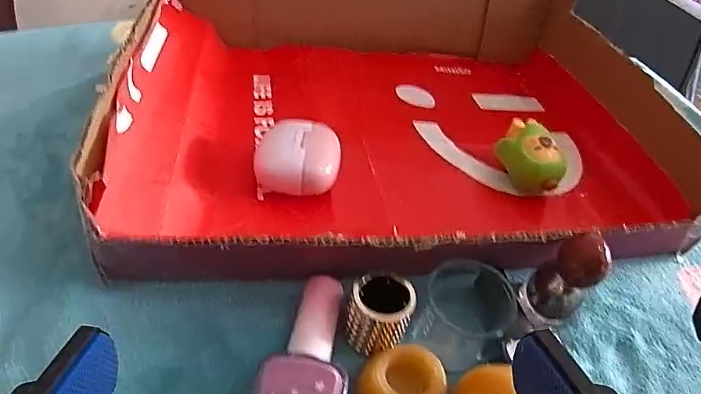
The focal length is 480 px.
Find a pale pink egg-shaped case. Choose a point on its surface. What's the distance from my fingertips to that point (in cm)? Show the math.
Where the fingertips would meet: pixel (311, 321), depth ≈ 13.1 cm
Pale pink egg-shaped case: pixel (296, 166), depth ≈ 25.0 cm
Ahead = object depth - fingertip depth = 25.0 - 13.1 = 11.9 cm
Right of the fingertips ≈ -0.8 cm
Down from the fingertips ≈ -5.0 cm
Total distance = √(ahead² + right² + down²) = √(11.9² + (-0.8)² + (-5.0)²) = 12.9 cm
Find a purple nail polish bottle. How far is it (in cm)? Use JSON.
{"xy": [296, 389], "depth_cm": 16.4}
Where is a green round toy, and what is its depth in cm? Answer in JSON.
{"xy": [533, 163], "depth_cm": 27.0}
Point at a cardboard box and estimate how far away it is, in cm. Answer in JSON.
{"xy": [128, 263], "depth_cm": 19.6}
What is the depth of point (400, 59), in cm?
41.7
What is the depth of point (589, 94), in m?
0.36
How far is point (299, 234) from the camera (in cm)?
24.4
